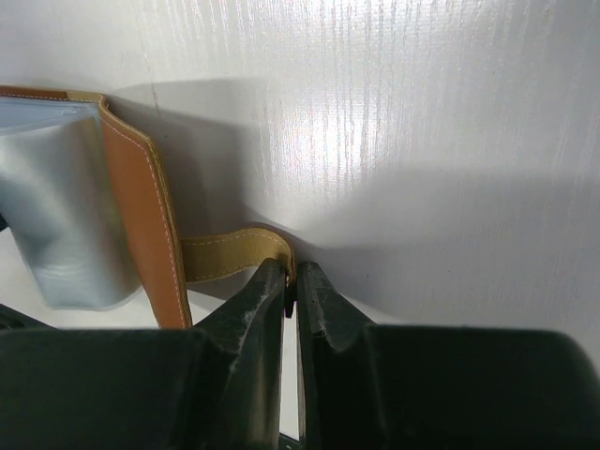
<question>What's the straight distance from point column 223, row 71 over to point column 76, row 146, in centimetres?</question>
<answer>~6.9 cm</answer>
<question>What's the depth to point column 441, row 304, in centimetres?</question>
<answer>Roughly 13.6 cm from the viewpoint.</answer>
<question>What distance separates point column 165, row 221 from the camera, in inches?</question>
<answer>I'd say 5.1 in.</answer>
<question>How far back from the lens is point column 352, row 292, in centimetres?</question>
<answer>Depth: 15.0 cm.</answer>
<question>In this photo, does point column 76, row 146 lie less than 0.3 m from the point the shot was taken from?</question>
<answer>yes</answer>
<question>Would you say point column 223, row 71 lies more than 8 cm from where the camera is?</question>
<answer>yes</answer>
